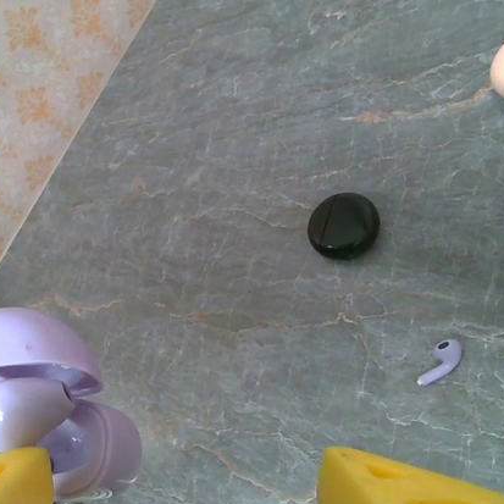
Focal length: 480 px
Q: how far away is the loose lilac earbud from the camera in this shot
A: 27.0 centimeters.
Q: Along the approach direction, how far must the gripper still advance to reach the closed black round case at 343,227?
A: 24.5 centimeters.
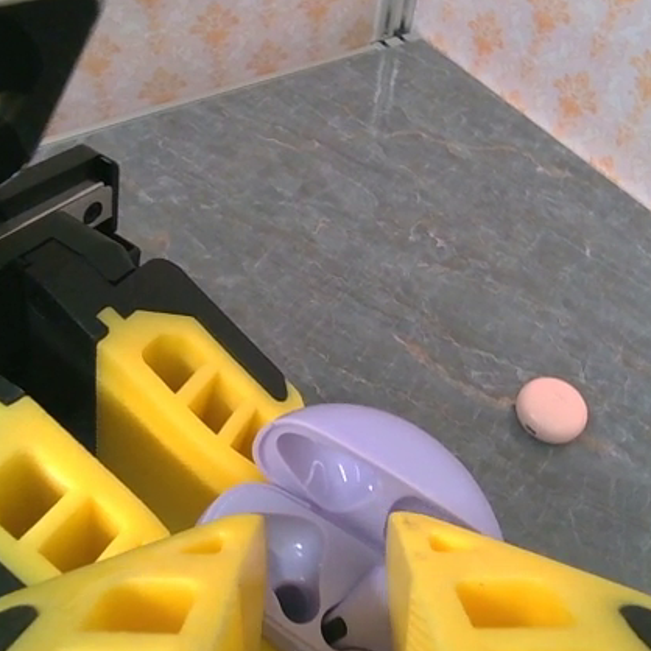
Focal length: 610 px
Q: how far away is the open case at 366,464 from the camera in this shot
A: 9.9 centimeters.
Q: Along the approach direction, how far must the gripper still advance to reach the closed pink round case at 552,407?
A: 28.8 centimeters.
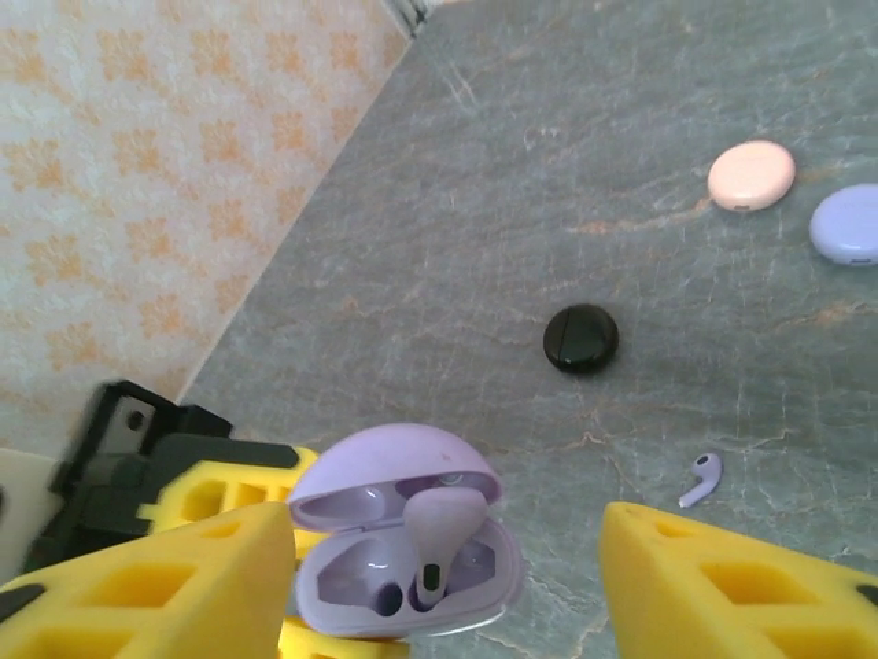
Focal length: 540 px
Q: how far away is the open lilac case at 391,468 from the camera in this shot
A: 11.0 centimeters.
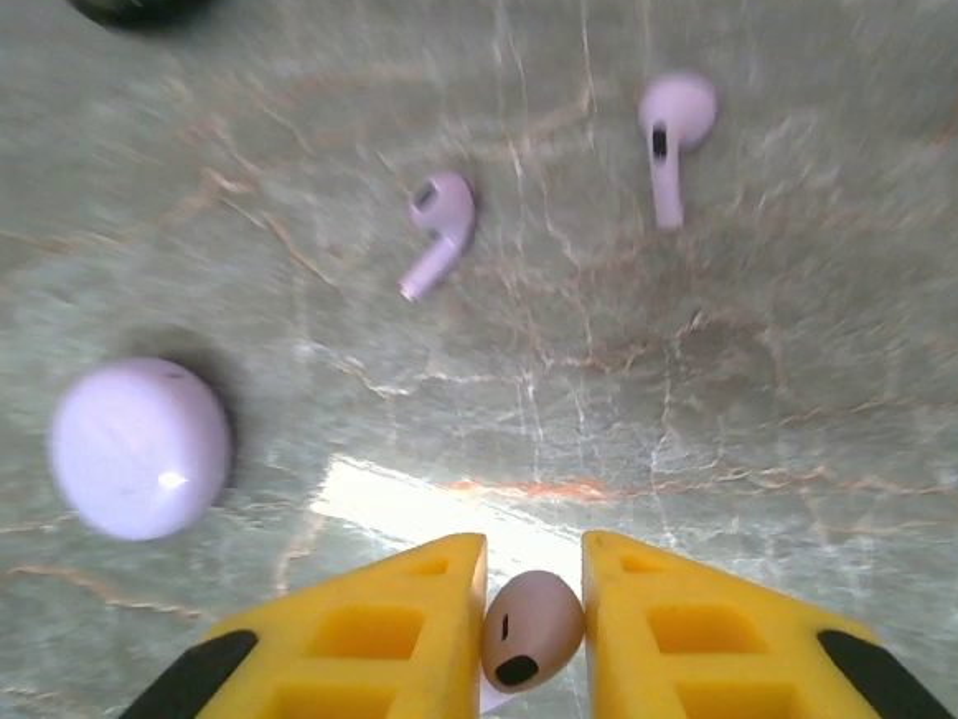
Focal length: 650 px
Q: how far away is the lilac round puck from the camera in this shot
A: 16.6 centimeters.
